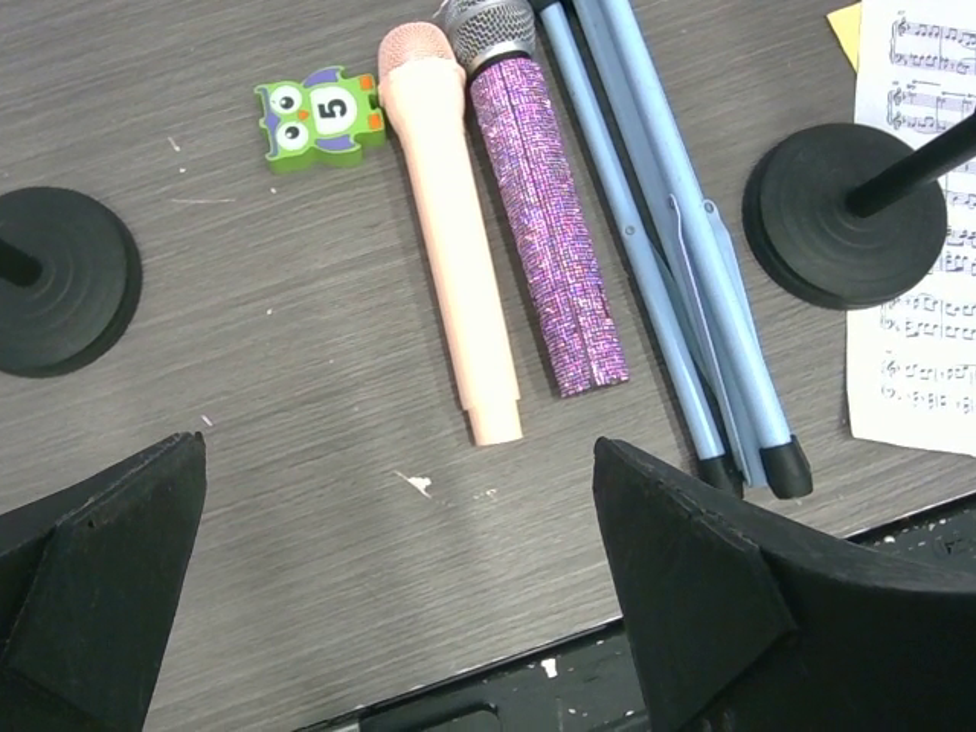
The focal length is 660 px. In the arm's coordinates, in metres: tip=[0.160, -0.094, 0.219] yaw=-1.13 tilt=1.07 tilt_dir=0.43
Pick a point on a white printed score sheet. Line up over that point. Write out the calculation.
White printed score sheet: pixel (953, 346)
Going straight down, the gripper lands at: (397, 478)
Offset right in the picture: about 0.311 m
Offset up in the picture: about 0.071 m
Picture right, in the arm's axes = (cos(yaw), sin(yaw)) = (cos(-1.13), sin(-1.13)) = (0.427, -0.904)
Picture up, in the arm's axes = (-sin(yaw), cos(yaw)) = (0.904, 0.427)
Move = offset right * picture right + offset up * picture up = 0.311 * (0.427, -0.904) + 0.071 * (0.904, 0.427) = (0.197, -0.251) m
Target = tip + move = (0.160, -0.094) + (0.197, -0.251) = (0.357, -0.345) m
Distance to move = sqrt(0.197^2 + (-0.251)^2) = 0.319 m
Lined up before the move (within 0.02 m)? 0.319 >= 0.02, so no
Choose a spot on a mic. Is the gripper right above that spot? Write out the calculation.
Mic: pixel (505, 61)
Going straight down, the gripper lands at: (397, 478)
Offset right in the picture: about 0.057 m
Offset up in the picture: about 0.216 m
Picture right, in the arm's axes = (cos(yaw), sin(yaw)) = (cos(-1.13), sin(-1.13)) = (0.427, -0.904)
Picture up, in the arm's axes = (-sin(yaw), cos(yaw)) = (0.904, 0.427)
Move = offset right * picture right + offset up * picture up = 0.057 * (0.427, -0.904) + 0.216 * (0.904, 0.427) = (0.220, 0.041) m
Target = tip + move = (0.160, -0.094) + (0.220, 0.041) = (0.380, -0.053) m
Distance to move = sqrt(0.220^2 + 0.041^2) = 0.224 m
Lined up (within 0.02 m)? 0.224 >= 0.02, so no
